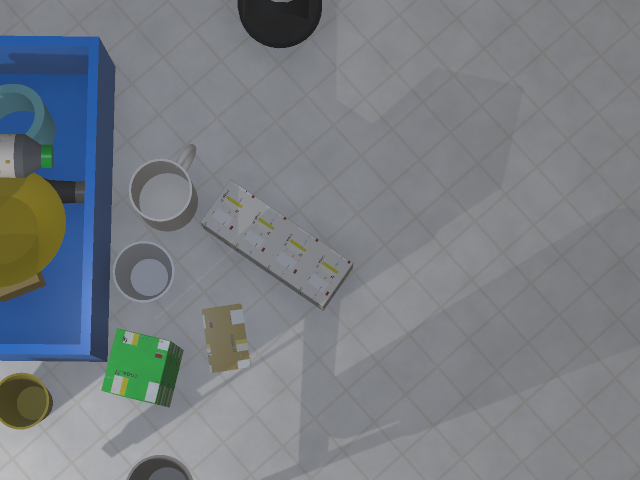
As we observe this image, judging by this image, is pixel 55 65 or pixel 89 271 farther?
pixel 55 65

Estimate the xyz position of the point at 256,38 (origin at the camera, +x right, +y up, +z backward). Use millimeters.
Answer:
(-85, 271, -2328)

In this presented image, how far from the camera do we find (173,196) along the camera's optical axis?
2319 mm

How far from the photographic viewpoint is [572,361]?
7.525ft

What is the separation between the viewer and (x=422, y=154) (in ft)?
7.64

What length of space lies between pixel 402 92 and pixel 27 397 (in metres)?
0.65

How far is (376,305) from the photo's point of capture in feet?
7.56

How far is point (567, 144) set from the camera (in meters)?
2.33

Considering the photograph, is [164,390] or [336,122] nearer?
[164,390]

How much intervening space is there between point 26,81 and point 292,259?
445 mm

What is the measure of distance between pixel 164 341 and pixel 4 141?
32.6 cm

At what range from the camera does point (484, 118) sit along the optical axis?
91.89 inches

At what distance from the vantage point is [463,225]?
2316 millimetres

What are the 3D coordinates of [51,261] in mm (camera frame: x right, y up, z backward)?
(-358, -29, -2310)

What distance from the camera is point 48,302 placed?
2303mm

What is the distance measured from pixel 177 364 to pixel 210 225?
18.7 cm

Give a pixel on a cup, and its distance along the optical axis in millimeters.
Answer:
(23, 401), 2286 millimeters
